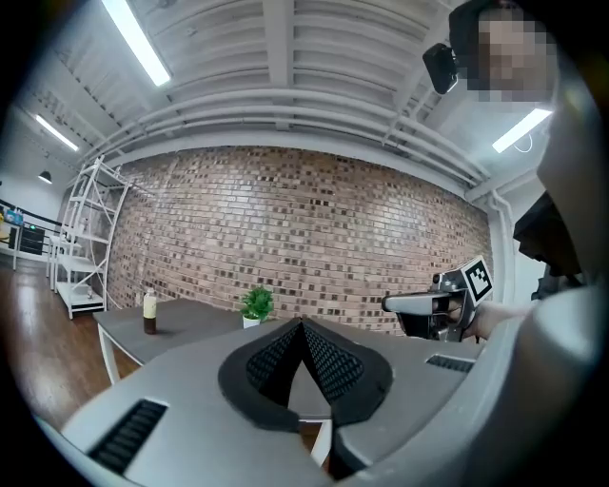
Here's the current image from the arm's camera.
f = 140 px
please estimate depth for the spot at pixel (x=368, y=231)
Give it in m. 1.198 m.
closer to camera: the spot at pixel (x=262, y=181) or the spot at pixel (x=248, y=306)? The spot at pixel (x=248, y=306).
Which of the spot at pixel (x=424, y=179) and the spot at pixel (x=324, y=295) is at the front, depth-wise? The spot at pixel (x=324, y=295).
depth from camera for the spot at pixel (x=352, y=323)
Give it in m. 1.046 m.
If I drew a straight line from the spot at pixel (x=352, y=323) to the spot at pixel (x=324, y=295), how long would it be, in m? 0.343 m.
